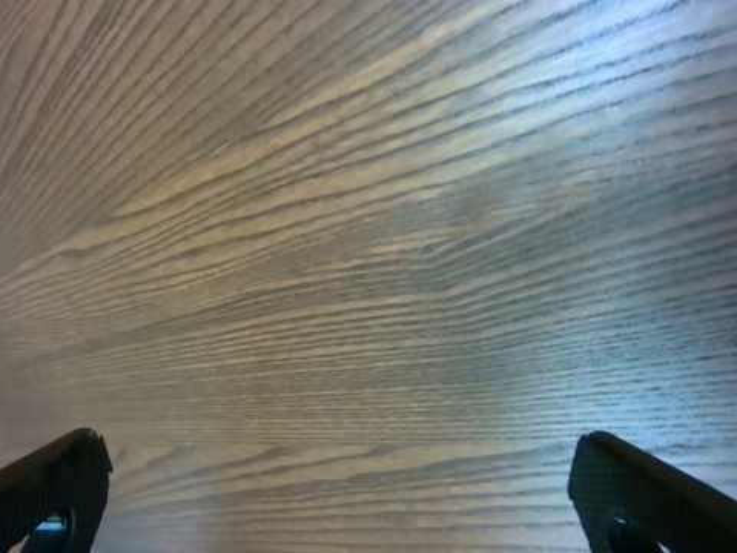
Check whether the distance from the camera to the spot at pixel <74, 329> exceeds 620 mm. no
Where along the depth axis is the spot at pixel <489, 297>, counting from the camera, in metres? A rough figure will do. The depth is 0.19 m.
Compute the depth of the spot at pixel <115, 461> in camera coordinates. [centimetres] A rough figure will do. Its depth is about 40 cm.
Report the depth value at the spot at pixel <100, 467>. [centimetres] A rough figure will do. 9 cm.
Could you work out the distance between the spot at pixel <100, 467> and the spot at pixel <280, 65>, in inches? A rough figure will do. Roughly 7 in in a straight line.
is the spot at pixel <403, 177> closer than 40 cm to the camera yes
